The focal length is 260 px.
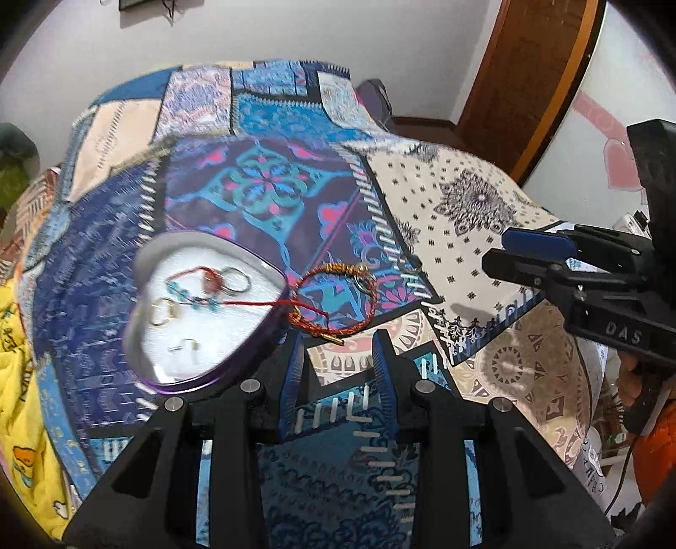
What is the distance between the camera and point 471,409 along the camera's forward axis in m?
0.06

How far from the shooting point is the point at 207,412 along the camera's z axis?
0.210 ft

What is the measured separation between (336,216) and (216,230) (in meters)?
0.10

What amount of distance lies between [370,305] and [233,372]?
0.345 feet

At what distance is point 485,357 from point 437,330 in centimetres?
4.4

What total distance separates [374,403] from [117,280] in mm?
198

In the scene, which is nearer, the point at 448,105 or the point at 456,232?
the point at 456,232

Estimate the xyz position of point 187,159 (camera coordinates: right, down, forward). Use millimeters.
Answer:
(-147, -109, 203)

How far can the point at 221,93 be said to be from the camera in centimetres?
44.2

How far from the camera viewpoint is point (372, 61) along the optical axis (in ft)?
3.91

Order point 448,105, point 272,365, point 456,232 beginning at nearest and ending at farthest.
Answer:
point 272,365, point 456,232, point 448,105

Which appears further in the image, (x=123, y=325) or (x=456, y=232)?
(x=456, y=232)

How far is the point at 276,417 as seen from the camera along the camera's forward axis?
0.07m

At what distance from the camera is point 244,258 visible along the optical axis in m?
0.15

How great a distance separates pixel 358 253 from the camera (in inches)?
8.28

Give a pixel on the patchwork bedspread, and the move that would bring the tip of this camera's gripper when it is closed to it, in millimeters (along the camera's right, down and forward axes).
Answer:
[261,194], offset (-64, -99, 72)

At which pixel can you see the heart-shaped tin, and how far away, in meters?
[203, 312], 0.128 meters

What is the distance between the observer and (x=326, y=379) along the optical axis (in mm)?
143

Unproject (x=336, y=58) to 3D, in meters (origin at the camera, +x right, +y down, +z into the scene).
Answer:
(-0.017, -1.218, 1.110)
